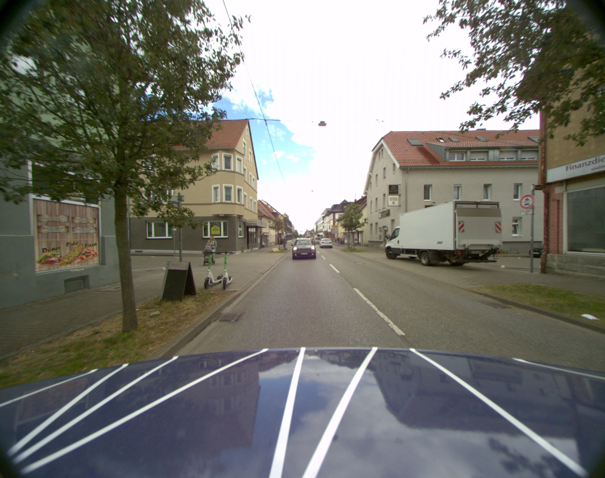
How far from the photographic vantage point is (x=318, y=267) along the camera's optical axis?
1209 centimetres

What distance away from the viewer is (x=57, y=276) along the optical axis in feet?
18.6

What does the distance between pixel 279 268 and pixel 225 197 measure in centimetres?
1163

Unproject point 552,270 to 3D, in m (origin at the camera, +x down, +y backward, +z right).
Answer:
(1.08, -7.95, 9.29)

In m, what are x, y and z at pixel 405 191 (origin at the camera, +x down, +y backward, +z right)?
(-4.62, -19.82, 9.51)

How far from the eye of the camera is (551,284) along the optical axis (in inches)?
268

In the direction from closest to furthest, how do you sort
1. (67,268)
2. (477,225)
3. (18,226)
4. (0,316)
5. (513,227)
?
(0,316), (18,226), (67,268), (477,225), (513,227)

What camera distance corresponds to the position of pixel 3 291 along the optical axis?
460 centimetres

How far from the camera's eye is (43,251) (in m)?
5.43

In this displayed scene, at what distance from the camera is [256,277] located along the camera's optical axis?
9.46 metres

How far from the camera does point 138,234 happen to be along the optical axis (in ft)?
66.4

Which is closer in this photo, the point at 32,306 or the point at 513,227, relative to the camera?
the point at 32,306

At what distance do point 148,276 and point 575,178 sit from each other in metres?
16.6

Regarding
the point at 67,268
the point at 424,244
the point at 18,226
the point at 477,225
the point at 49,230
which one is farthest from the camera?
the point at 424,244

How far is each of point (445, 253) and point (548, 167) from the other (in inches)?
183

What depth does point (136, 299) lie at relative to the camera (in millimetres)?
5950

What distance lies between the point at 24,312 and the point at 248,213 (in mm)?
20341

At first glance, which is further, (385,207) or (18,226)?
(385,207)

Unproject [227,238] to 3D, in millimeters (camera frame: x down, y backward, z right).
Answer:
(-294, -20340, -7321)

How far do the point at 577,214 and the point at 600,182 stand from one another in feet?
3.98

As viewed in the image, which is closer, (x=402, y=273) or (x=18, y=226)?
(x=18, y=226)

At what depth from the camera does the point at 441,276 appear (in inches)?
351

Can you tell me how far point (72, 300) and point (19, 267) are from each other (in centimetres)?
141
